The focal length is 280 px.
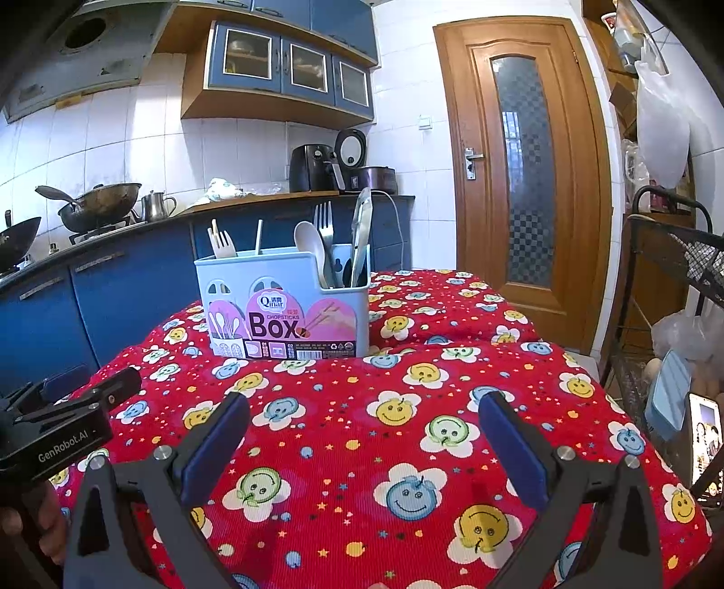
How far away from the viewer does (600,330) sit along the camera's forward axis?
1060 mm

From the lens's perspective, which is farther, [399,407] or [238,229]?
[238,229]

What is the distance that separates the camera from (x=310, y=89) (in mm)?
1019

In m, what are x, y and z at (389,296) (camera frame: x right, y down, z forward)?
(0.041, -0.029, 0.433)

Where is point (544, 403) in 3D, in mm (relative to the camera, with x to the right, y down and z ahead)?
(138, 68, 171)

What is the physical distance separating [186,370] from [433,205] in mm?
1510

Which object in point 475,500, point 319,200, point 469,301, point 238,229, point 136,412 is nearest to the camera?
point 475,500

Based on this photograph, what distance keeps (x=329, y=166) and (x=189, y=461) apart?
1355 millimetres

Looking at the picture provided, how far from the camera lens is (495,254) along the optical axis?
1325mm

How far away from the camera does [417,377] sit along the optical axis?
0.23 m

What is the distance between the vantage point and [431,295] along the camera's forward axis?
427 mm

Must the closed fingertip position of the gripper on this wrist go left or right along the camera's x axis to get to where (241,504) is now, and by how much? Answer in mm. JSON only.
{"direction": "left", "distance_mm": 70}

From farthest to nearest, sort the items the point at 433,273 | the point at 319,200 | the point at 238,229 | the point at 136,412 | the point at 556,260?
the point at 556,260 > the point at 319,200 > the point at 238,229 > the point at 433,273 > the point at 136,412

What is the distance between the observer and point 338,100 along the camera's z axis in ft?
3.86

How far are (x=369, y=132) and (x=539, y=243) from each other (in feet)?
3.98

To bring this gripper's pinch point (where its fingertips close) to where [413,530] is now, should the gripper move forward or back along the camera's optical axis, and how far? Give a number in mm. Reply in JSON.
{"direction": "back", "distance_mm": 27}

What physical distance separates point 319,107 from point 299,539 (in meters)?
1.58

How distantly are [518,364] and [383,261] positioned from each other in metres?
1.24

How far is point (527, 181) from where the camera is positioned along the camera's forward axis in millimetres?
1088

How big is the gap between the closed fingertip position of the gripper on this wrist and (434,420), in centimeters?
7.6

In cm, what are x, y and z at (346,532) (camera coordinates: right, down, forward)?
(-0.8, 10.6, 10.5)

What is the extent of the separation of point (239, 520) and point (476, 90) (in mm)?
1710

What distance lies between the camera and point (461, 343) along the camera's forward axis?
11.86 inches

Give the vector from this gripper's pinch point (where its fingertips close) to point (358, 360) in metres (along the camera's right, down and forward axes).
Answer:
(-0.006, 0.008, 0.137)

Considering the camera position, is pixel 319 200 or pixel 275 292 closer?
pixel 275 292

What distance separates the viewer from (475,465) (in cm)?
13.5

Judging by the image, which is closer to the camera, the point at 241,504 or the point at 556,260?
the point at 241,504
